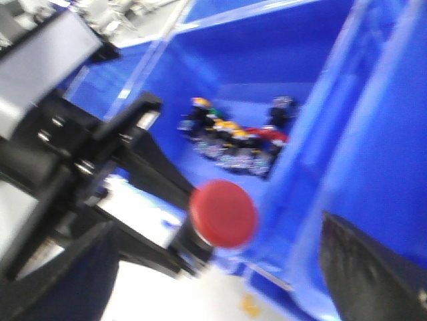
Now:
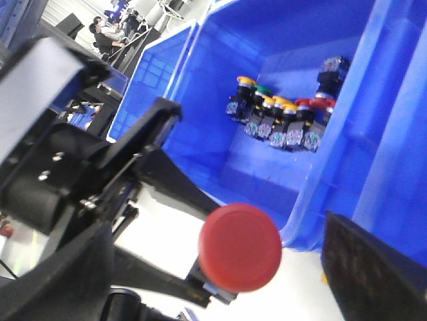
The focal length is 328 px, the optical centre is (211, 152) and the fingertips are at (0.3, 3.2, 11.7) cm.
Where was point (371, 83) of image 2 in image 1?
[322, 122]
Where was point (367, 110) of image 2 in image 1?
[315, 144]
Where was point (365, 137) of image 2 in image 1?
[313, 167]
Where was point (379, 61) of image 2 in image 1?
[329, 104]
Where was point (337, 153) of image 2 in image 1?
[288, 177]
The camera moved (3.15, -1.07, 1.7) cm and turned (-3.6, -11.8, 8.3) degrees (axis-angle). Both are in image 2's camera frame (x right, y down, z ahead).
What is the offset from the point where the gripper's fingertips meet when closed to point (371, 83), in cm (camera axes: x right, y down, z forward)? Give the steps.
Match in image 1: (322, 122)
Lens distortion: small
Corrected for the turn = (322, 122) rotated by (3.6, 11.8, -8.3) degrees = (398, 74)
Shift in x = 398 - 371 = 27 px
Pixels from centre = 398 - 211 = 187 px
Depth = (focal length * move right - pixels from centre * move ahead) / shift = (328 * 3.15 - 187 * 1.7) / 27 = (1033.2 - 317.9) / 27 = 715.3 / 27 = 26.5 cm
Right of the camera = (x - centre x) * depth / focal length = (371 - 211) * 26.5 / 328 = 12.9 cm
Down from the camera = (y - centre y) * depth / focal length = (83 - 152) * 26.5 / 328 = -5.6 cm
From the fingertips = (right, down, depth) - fingertips = (12.9, -5.6, 26.5) - (0.3, 3.2, 11.7) = (12.6, -8.8, 14.8) cm
Between the fingers? no
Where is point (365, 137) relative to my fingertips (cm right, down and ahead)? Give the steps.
Match in image 1: (313, 167)
Lens distortion: small
Corrected for the turn = (313, 167) rotated by (3.6, 11.8, -8.3) degrees = (393, 125)
Shift in x = 393 - 365 = 28 px
Pixels from centre = 393 - 211 = 182 px
Depth = (focal length * move right - pixels from centre * move ahead) / shift = (328 * 3.15 - 182 * 1.7) / 28 = (1033.2 - 309.4) / 28 = 723.8 / 28 = 25.8 cm
Right of the camera = (x - centre x) * depth / focal length = (365 - 211) * 25.8 / 328 = 12.1 cm
Down from the camera = (y - centre y) * depth / focal length = (137 - 152) * 25.8 / 328 = -1.2 cm
From the fingertips = (right, down, depth) - fingertips = (12.1, -1.2, 25.8) - (0.3, 3.2, 11.7) = (11.8, -4.4, 14.1) cm
Between the fingers? no
